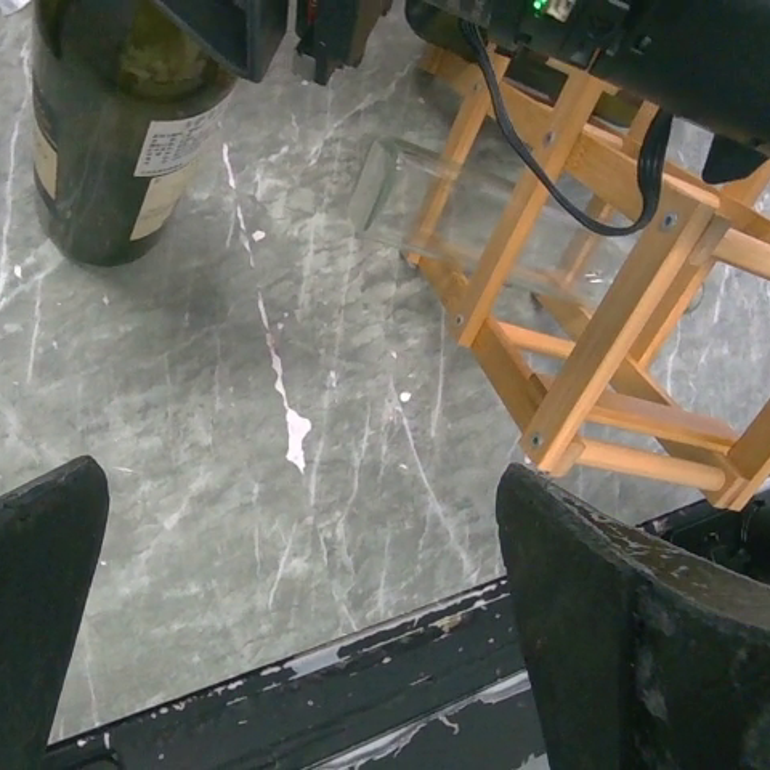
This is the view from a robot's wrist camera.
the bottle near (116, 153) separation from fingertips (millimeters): 181
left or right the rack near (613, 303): right
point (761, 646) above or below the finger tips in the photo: below
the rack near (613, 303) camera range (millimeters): 277
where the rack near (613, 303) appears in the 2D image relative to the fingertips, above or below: above
